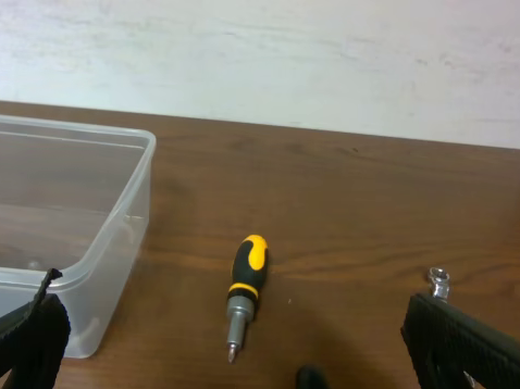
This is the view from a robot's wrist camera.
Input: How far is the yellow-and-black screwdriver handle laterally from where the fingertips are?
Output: right by 13 millimetres
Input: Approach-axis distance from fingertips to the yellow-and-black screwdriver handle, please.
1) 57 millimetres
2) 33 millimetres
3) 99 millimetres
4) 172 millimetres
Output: 4
